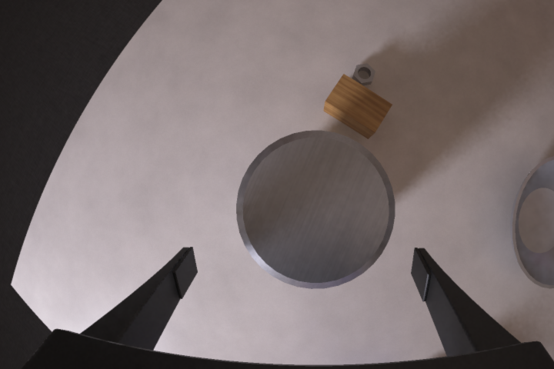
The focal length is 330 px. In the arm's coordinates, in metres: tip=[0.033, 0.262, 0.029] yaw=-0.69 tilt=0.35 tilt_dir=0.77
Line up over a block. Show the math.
Block: pixel (356, 106)
Spot straight below the gripper: (304, 237)
Gap right in the image ≈ 0.038 m
Gap up in the image ≈ 0.096 m
Image right, in the arm's axes = (cos(yaw), sin(yaw)) = (cos(-0.69), sin(-0.69)) = (0.771, -0.637)
Image up, in the arm's axes = (-sin(yaw), cos(yaw)) = (0.637, 0.771)
Move = gap right × image right + gap up × image up = 0.038 × (0.771, -0.637) + 0.096 × (0.637, 0.771) = (0.090, 0.050) m
Target = tip + move = (0.033, 0.262) + (0.090, 0.050) = (0.123, 0.312) m
Distance to move = √(0.090² + 0.050²) = 0.103 m
Lined up before moving (within 0.02 m)? 0.103 ≥ 0.02, so no
